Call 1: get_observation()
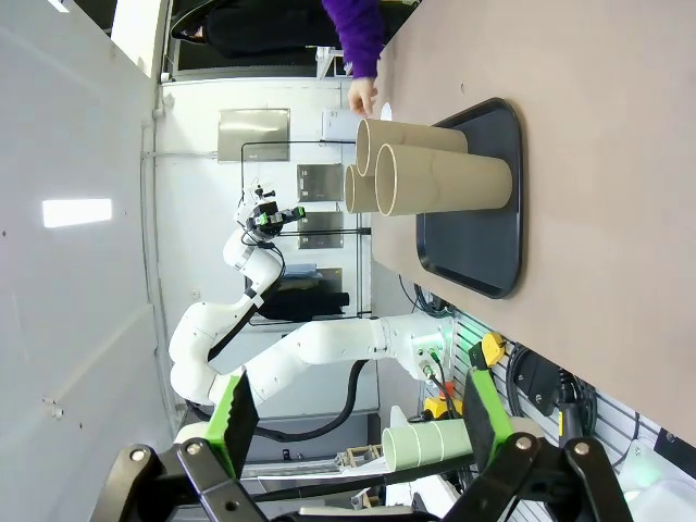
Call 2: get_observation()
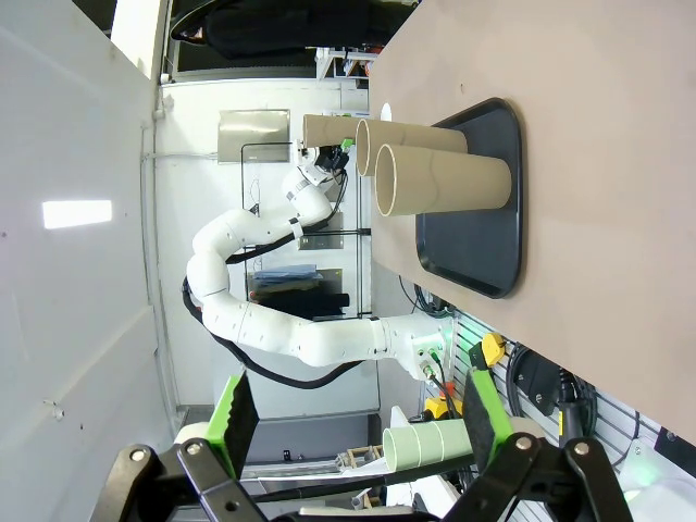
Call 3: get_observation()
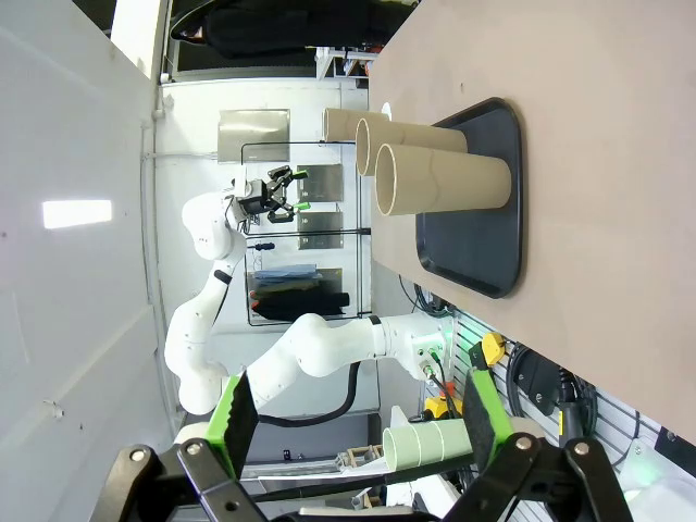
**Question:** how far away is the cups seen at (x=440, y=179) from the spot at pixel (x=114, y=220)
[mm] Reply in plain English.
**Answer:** Best guess: 3398 mm.

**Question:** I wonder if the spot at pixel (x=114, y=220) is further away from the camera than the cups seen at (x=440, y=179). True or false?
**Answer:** True

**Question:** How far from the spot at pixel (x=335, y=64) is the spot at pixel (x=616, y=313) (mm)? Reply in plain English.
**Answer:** Around 3476 mm.

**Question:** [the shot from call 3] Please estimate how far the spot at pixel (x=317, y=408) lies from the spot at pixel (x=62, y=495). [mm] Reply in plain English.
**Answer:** Straight line: 3117 mm.

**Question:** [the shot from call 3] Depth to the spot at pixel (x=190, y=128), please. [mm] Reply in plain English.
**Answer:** It's 3933 mm away.

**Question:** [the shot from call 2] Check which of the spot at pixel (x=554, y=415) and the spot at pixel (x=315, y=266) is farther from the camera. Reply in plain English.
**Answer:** My answer is the spot at pixel (x=315, y=266).

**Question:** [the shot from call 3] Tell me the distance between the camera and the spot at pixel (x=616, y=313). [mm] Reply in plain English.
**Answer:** 305 mm or so.

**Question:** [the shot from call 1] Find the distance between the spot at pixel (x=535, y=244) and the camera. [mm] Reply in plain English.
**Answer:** About 425 mm from the camera.

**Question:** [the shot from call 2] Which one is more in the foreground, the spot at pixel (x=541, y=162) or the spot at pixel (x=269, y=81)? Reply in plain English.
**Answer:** Closer: the spot at pixel (x=541, y=162)

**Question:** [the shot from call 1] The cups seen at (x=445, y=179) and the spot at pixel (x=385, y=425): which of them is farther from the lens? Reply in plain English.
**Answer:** That would be the spot at pixel (x=385, y=425).

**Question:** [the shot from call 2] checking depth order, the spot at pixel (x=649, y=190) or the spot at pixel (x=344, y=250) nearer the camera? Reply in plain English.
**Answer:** I'd say the spot at pixel (x=649, y=190).

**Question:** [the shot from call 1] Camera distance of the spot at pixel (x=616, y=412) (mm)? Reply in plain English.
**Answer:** That's 438 mm.

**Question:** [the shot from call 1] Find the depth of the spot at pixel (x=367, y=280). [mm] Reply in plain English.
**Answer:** Roughly 4360 mm from the viewpoint.

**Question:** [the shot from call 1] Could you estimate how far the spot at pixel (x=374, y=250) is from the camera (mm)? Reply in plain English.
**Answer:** Depth: 1143 mm.

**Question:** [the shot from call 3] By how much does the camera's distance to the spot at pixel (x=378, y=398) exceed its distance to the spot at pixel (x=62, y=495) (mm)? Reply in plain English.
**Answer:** Close to 2887 mm.

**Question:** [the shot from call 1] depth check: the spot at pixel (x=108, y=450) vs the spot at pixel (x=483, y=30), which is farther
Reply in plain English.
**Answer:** The spot at pixel (x=108, y=450) is further.

